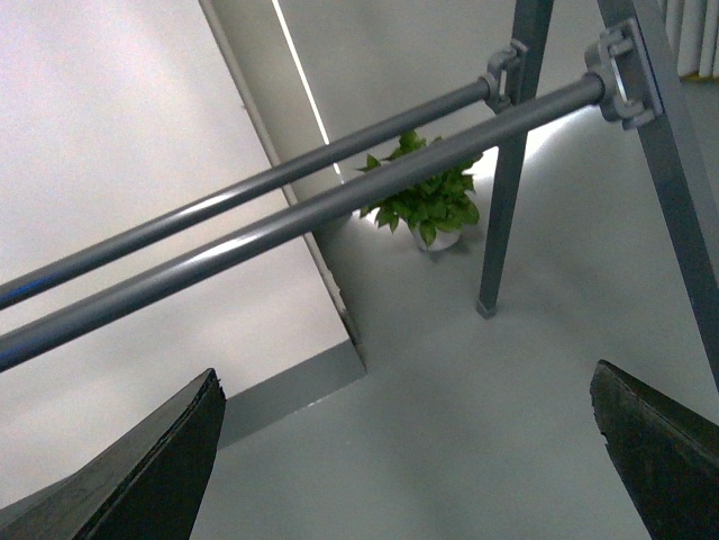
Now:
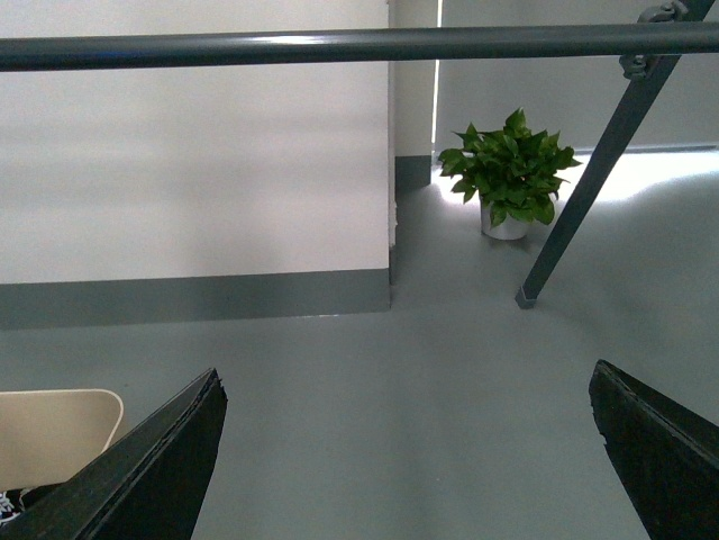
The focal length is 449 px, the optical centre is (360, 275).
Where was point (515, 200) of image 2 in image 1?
[438, 214]
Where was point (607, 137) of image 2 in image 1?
[502, 163]
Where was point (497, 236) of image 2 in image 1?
[435, 249]
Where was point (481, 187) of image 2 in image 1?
[402, 213]
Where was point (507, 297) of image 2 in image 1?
[469, 312]
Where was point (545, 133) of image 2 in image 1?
[439, 140]
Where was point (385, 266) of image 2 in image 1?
[345, 337]
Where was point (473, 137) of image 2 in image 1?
[376, 167]
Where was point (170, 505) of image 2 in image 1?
on the gripper
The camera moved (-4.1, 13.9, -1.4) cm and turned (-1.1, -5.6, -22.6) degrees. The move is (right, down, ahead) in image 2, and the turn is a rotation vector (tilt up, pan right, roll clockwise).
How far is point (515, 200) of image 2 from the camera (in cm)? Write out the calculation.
Same point in image 1: (438, 214)
Lens distortion: small
With the camera's turn undone = (438, 214) rotated by (1.1, 5.6, 22.6) degrees = (503, 248)
Disparity in y = 248 − 200 = 48 px
Pixels from centre = 248 − 275 = -27 px
Depth = (focal length × move down − pixels from centre × move ahead) / disparity = (449 × 13.9 − (-27) × (-1.4)) / 48 = (6241.1 − 37.8) / 48 = 6203.3 / 48 = 129.2 cm
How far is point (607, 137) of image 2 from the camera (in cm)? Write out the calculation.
Same point in image 1: (502, 163)
Lens distortion: small
With the camera's turn undone = (502, 163) rotated by (1.1, 5.6, 22.6) degrees = (587, 224)
Disparity in y = 224 − 137 = 87 px
Pixels from centre = 224 − 275 = -51 px
Depth = (focal length × move down − pixels from centre × move ahead) / disparity = (449 × 13.9 − (-51) × (-1.4)) / 87 = (6241.1 − 71.4) / 87 = 6169.7 / 87 = 70.9 cm
